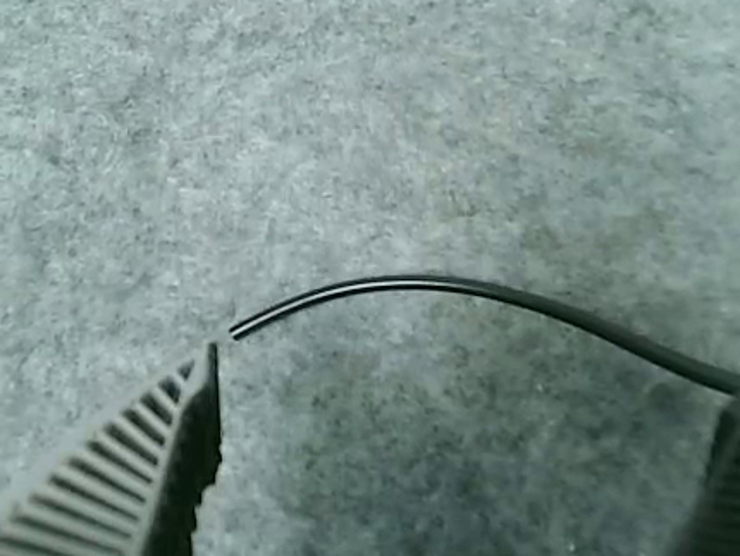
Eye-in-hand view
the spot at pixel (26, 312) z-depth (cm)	17.6
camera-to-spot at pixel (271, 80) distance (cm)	19.8
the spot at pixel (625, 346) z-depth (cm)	17.3
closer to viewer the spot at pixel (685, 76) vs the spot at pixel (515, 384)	spot at pixel (515, 384)
